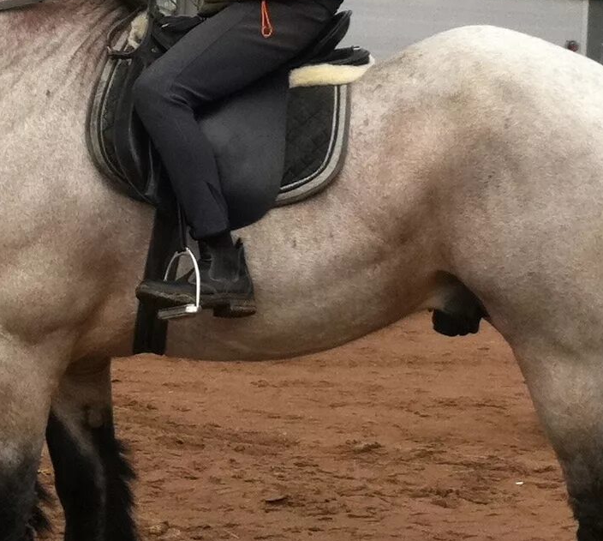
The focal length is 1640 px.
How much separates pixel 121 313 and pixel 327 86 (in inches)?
36.4

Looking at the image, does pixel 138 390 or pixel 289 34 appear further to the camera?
pixel 138 390

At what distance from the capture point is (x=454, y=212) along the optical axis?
491 centimetres

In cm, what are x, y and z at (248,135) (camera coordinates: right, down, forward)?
(-16, -40, 485)

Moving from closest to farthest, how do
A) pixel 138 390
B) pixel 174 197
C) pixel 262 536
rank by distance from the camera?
pixel 174 197 → pixel 262 536 → pixel 138 390

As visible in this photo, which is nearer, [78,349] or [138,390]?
[78,349]

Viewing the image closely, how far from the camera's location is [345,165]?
491 centimetres

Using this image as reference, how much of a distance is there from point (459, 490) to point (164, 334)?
2.93 m

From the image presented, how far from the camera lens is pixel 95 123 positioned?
4890mm

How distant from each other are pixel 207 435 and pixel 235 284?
11.9ft

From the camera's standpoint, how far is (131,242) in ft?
16.0

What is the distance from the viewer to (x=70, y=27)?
5.11m

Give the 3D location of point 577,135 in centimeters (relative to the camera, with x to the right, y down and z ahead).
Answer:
(81, -40, 485)

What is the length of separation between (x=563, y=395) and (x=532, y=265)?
15.9 inches

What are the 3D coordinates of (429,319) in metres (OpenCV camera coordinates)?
(0.92, 0.35, 11.89)

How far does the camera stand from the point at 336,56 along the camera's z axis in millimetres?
5104

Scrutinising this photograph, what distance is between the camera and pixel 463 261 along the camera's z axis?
16.1 feet

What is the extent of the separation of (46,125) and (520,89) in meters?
1.42

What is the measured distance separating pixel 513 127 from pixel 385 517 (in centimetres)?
270

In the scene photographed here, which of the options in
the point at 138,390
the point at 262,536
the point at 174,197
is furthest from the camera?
the point at 138,390

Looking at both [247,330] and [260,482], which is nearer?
[247,330]

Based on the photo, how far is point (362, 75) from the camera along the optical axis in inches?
197

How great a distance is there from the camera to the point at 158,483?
24.4 feet
